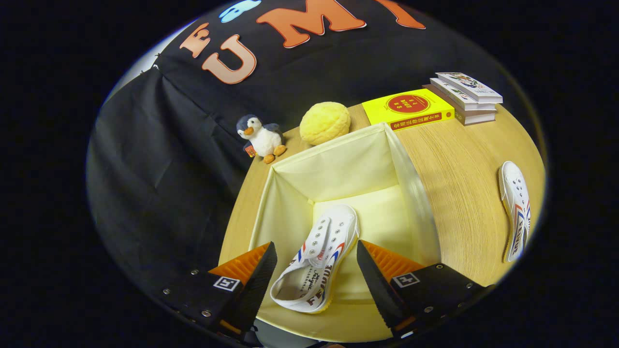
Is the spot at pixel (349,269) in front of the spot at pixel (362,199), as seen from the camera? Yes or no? Yes
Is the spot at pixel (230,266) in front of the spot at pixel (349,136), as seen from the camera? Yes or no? Yes
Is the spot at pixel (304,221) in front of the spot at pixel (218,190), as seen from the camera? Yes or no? Yes
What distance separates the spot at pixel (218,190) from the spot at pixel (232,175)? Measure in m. roughly 0.152 m
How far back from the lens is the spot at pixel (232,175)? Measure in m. Close to 0.960 m.
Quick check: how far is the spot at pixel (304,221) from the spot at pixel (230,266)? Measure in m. About 0.227 m.
